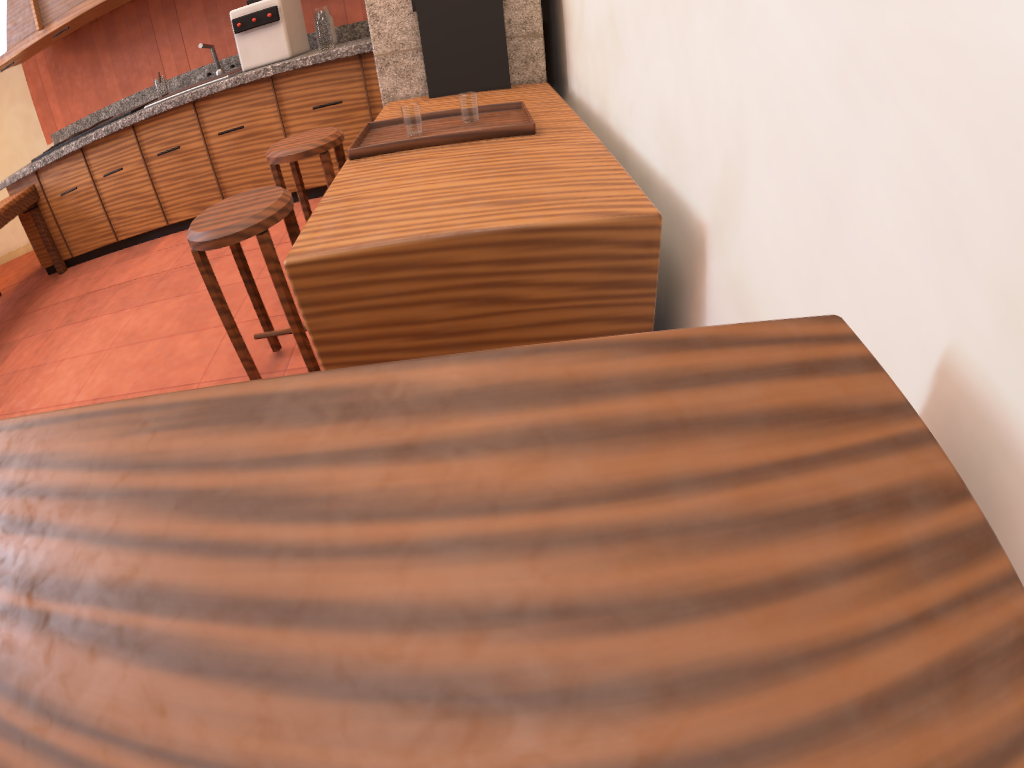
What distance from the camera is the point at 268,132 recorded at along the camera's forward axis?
2.694 metres

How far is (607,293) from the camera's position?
3.815 feet

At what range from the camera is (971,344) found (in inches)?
15.04

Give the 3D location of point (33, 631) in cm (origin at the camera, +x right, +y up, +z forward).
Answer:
(-33.9, -17.5, 23.0)

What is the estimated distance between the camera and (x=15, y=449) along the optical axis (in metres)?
0.371

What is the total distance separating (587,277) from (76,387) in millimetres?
2279

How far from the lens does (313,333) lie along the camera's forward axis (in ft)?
3.833

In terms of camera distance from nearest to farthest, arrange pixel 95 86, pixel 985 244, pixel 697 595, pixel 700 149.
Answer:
pixel 697 595
pixel 985 244
pixel 700 149
pixel 95 86

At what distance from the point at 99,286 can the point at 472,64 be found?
105.55 inches

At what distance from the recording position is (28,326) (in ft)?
7.914

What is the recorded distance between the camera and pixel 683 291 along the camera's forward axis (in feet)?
4.181

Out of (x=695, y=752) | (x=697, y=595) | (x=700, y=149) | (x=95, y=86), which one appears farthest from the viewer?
(x=95, y=86)

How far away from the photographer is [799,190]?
2.192 ft

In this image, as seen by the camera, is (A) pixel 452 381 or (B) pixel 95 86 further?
(B) pixel 95 86

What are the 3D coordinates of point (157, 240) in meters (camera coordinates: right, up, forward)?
(-2.511, 1.016, 3.024)

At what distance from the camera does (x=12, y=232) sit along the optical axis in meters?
3.659

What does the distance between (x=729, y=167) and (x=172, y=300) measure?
2.567 meters

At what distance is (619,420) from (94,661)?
1.266 ft

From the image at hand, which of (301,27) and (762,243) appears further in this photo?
(301,27)

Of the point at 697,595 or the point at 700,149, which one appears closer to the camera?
the point at 697,595

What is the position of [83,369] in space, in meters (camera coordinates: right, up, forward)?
(-2.049, 0.069, 1.917)

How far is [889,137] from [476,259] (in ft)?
2.674

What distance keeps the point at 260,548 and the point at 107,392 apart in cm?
214.3
